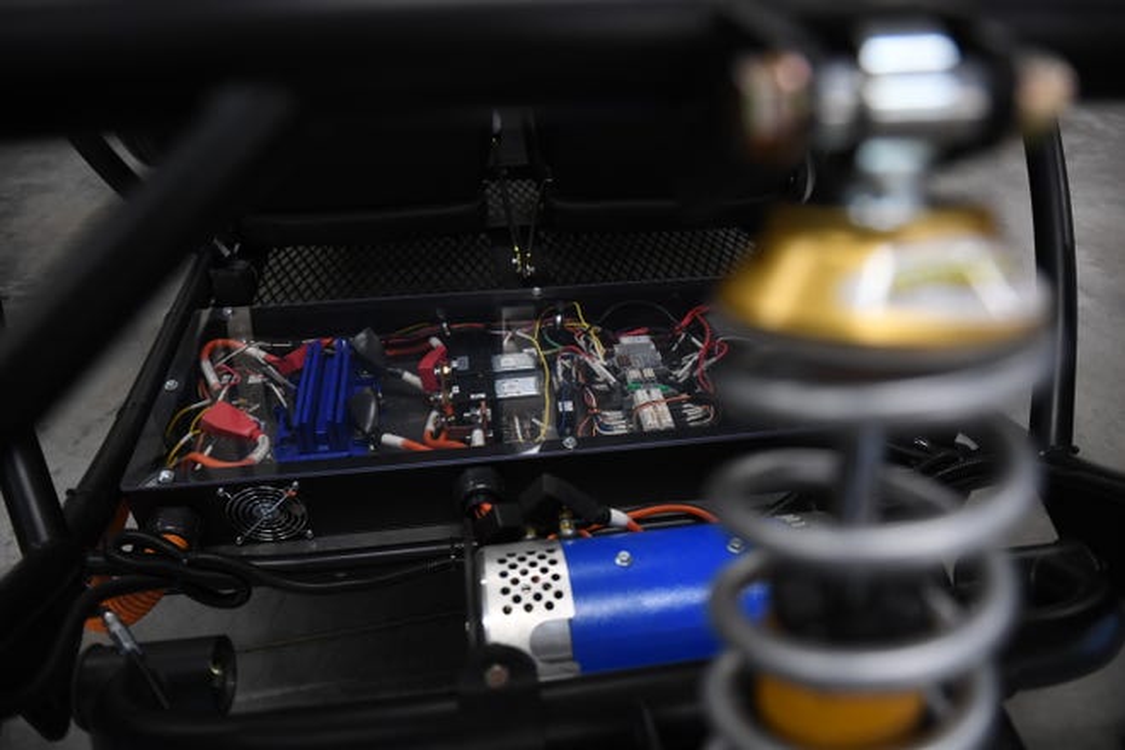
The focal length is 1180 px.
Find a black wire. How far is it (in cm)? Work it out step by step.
Location: (236, 571)
Endpoints: (106, 558), (447, 568)
Span in the image = sqrt((447 - 106)^2 + (568 - 558)^2) = 341 px
Physical span ≈ 27.0 cm
Depth = focal length * physical span / span in the image = 1180 * 27.0 / 341 = 93.4 cm
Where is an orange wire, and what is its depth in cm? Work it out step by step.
Location: (132, 600)
Endpoints: (98, 631), (186, 541)
Span in the image = sqrt((186 - 98)^2 + (631 - 541)^2) = 126 px
Physical span ≈ 10.7 cm
Depth = focal length * physical span / span in the image = 1180 * 10.7 / 126 = 100.2 cm
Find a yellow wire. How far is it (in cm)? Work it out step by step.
Location: (546, 386)
Endpoints: (537, 321), (546, 438)
Span in the image = sqrt((546 - 537)^2 + (438 - 321)^2) = 117 px
Physical span ≈ 11.4 cm
Depth = focal length * physical span / span in the image = 1180 * 11.4 / 117 = 115.0 cm
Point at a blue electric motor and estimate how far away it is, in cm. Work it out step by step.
Location: (607, 599)
Endpoints: (481, 609), (764, 588)
Span in the image = sqrt((764 - 481)^2 + (609 - 588)^2) = 284 px
Physical span ≈ 21.0 cm
Depth = focal length * physical span / span in the image = 1180 * 21.0 / 284 = 87.3 cm
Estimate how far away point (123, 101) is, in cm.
48.6
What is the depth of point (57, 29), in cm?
47.6
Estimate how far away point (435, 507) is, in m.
1.06
